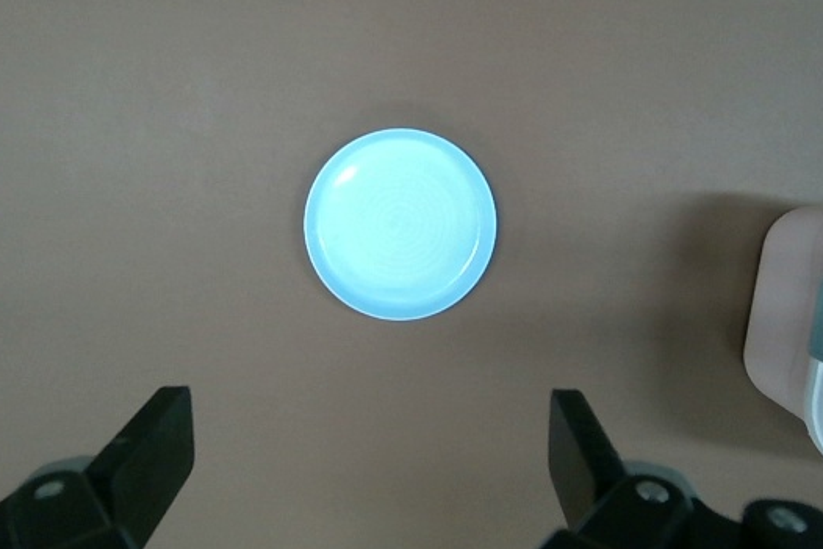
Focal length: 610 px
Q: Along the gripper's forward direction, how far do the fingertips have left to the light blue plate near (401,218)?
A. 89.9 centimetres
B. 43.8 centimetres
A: B
